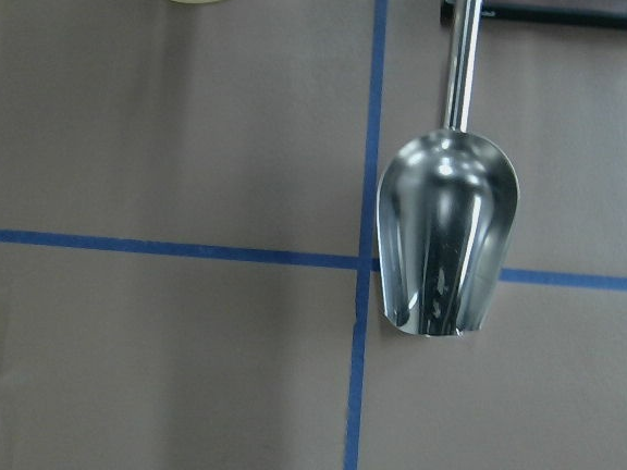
<question>Find a metal scoop and give the pixel.</question>
<answer>(447, 232)</answer>
<question>How far does the camera sit from the spot at pixel (164, 251)? I need it in cm. Digits only.</question>
<answer>39.0</answer>
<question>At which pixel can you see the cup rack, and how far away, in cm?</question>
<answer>No cup rack in view</answer>
